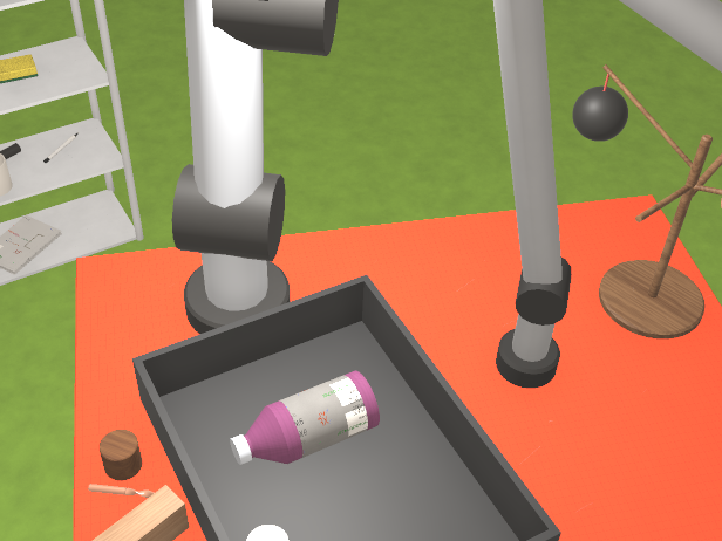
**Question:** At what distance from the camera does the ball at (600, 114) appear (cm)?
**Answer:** 116.3 cm

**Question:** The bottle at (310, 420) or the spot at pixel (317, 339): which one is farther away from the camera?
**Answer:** the spot at pixel (317, 339)

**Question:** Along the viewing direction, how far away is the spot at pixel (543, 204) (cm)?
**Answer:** 100.1 cm

